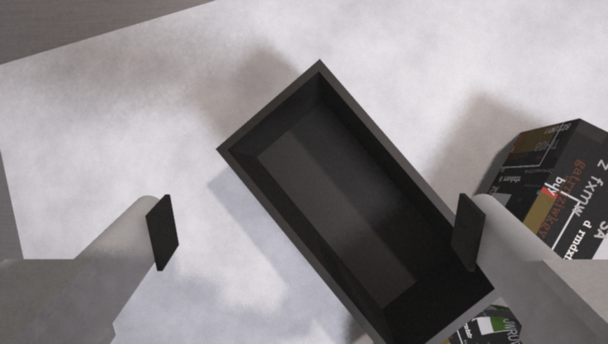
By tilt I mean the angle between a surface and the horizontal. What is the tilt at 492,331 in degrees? 31
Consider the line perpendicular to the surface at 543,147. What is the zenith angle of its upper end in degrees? 90
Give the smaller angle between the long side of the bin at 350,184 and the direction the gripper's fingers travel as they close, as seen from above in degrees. 50
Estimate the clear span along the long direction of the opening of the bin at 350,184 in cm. 16.6
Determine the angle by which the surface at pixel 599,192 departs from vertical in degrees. 90
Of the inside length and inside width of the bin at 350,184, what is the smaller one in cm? 7.5
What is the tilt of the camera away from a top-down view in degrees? 5
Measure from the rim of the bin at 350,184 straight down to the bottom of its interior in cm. 8.1
